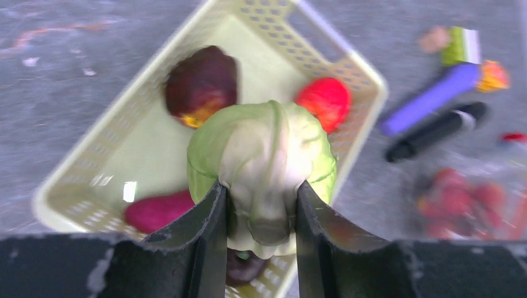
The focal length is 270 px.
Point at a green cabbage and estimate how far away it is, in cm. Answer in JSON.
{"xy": [260, 148], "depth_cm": 12.3}
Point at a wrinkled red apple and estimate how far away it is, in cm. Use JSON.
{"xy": [202, 83], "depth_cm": 24.3}
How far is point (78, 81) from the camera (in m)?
0.267
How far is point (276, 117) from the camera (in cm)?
13.2
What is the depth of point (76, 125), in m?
0.263
